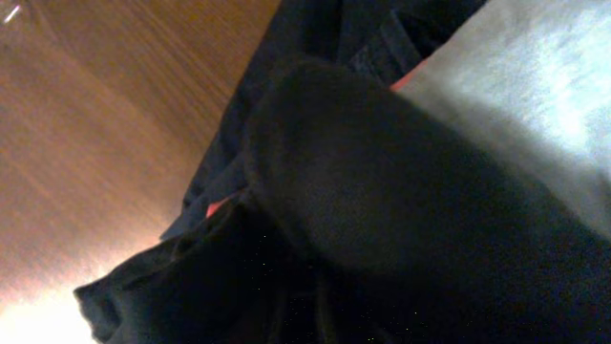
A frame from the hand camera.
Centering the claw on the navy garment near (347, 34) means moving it 2.6 cm right and 6.4 cm up.
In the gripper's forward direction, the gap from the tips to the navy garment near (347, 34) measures 14.4 cm.
